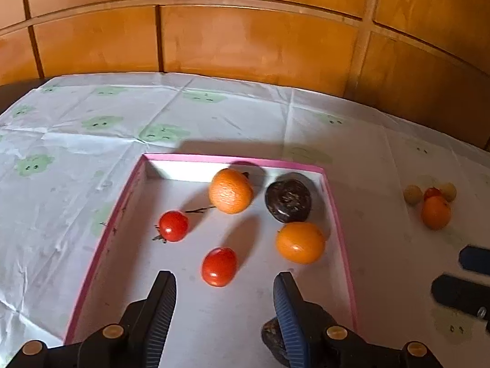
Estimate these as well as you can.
<question>need width of the orange at (229, 192)
Round it. Don't use digits.</question>
<answer>four centimetres</answer>
<question>Given the small red tomato at (219, 268) and the orange at (229, 192), return the one closer to the camera.</question>
<answer>the small red tomato</answer>
<question>How far would I have to move to get from the small red tomato at (219, 268) to the orange at (229, 192) in a straight line? Round it. Don't use digits.</question>
<answer>seven centimetres</answer>
